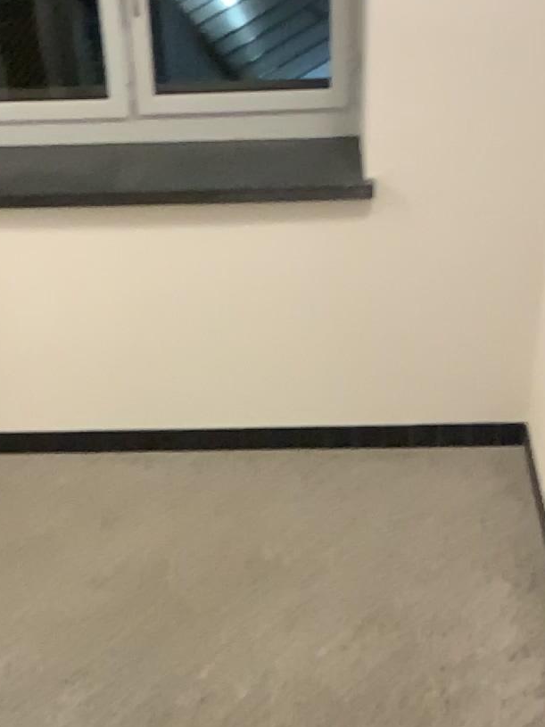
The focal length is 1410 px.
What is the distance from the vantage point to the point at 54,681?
3.96m

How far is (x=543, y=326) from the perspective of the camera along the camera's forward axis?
4.56 m

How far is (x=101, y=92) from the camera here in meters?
4.68

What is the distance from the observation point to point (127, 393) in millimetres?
4923

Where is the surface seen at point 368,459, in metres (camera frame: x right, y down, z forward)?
(0.33, 0.33, 4.84)

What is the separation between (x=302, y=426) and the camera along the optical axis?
4.95 meters

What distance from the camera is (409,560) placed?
14.4 ft

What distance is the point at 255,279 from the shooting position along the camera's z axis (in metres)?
4.71

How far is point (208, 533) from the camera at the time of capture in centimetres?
454

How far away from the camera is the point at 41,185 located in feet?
15.2
